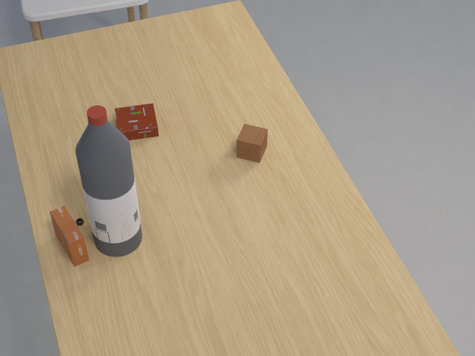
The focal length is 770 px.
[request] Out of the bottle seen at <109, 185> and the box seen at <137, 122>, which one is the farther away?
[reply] box
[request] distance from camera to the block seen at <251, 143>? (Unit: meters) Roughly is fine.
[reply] 1.5
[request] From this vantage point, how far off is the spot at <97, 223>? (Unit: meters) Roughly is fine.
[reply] 1.3
